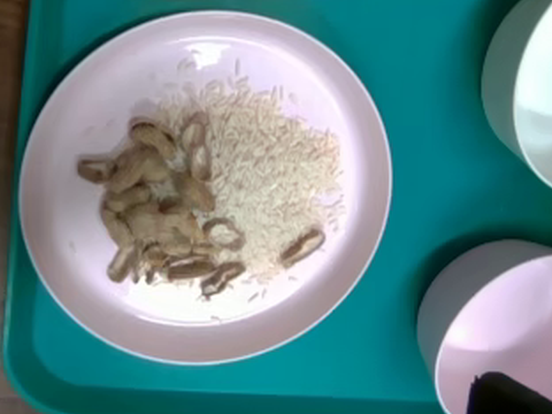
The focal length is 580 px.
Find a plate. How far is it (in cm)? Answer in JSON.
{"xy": [204, 84], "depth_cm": 28.0}
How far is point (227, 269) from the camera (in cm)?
31.1
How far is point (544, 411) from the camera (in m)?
0.08
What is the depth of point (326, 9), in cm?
28.5
